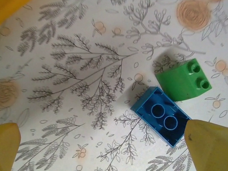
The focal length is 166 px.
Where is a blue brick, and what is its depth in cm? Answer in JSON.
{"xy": [161, 115], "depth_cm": 15.1}
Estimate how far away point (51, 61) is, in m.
0.172
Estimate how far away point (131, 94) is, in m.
0.174
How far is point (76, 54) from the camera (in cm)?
17.5
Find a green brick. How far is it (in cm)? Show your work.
Location: (183, 79)
Edges: (177, 66), (190, 98)
Size in pixels = √((190 − 177)² + (98 − 66)²) = 35 px
Physical size ≈ 3.2 cm
Distance from the camera = focal length × physical size ÷ size in pixels = 166 × 3.2 ÷ 35 = 15.2 cm
